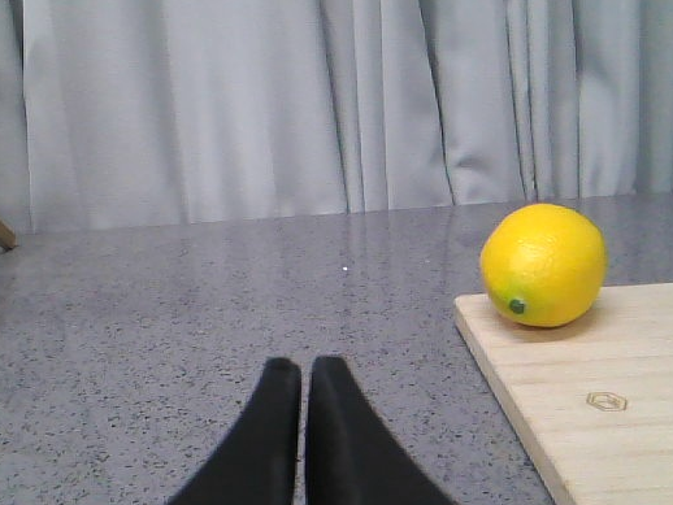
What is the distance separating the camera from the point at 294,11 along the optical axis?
67.4cm

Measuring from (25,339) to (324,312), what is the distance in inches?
8.45

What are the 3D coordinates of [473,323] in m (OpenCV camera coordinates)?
(0.082, 0.043, 0.394)

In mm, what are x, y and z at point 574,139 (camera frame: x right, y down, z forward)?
(273, -130, 749)

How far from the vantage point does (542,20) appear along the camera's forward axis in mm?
680

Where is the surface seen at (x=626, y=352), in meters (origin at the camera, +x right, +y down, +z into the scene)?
(0.152, 0.052, 0.349)

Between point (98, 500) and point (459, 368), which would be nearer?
point (98, 500)

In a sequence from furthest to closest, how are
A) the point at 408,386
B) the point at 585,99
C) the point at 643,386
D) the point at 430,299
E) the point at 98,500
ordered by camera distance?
the point at 585,99 > the point at 430,299 > the point at 408,386 > the point at 643,386 > the point at 98,500

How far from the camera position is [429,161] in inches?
29.02

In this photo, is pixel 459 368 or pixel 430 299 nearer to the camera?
pixel 459 368

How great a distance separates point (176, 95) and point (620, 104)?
498 mm

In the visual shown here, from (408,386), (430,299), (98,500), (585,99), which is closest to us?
(98,500)

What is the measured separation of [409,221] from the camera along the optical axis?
697 millimetres

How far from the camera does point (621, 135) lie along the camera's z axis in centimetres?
73.2

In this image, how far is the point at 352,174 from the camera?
2.447 ft

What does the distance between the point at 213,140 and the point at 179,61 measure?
9.7 cm

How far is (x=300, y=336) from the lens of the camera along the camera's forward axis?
1.421 feet

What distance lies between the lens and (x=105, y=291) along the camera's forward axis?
0.539 metres

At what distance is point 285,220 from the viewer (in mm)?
735

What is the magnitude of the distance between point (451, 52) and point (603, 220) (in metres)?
0.241

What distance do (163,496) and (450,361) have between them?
0.183 metres

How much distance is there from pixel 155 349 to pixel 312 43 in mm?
405

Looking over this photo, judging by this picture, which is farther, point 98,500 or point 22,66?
point 22,66
